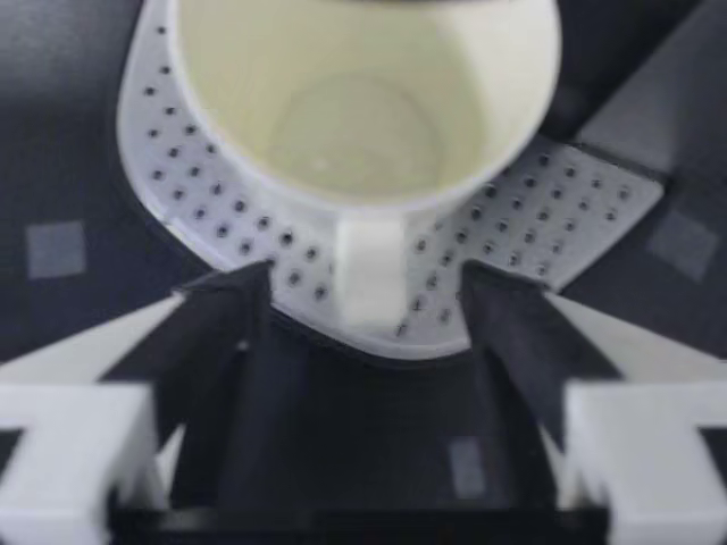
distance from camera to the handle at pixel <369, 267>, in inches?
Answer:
5.9
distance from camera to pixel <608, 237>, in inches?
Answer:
9.0
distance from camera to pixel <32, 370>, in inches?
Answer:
2.9
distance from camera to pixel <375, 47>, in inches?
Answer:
8.0
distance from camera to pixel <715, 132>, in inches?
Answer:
7.9
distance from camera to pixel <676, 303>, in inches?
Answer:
10.2
